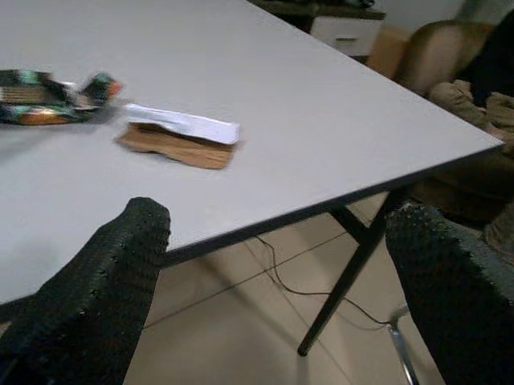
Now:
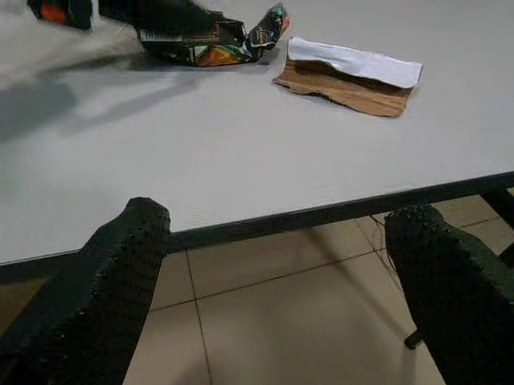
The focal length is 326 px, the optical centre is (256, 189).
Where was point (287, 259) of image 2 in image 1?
[182, 292]
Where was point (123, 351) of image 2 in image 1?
on the gripper
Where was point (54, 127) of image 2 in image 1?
out of view
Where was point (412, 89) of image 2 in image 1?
[234, 144]
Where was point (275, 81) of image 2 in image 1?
[115, 141]
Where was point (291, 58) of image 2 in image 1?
[128, 120]
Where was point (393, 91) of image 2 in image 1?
[220, 147]
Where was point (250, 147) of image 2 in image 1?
[84, 209]
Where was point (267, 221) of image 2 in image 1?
hidden
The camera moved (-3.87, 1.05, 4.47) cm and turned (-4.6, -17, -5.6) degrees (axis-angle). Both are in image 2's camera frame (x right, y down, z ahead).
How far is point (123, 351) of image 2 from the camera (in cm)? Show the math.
Match in image 1: it moves with the camera, so can't triangulate
Estimated depth ≈ 6.8 cm
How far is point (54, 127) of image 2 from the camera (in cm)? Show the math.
Match in image 1: out of view, so can't triangulate
Estimated depth ≈ 18.2 cm
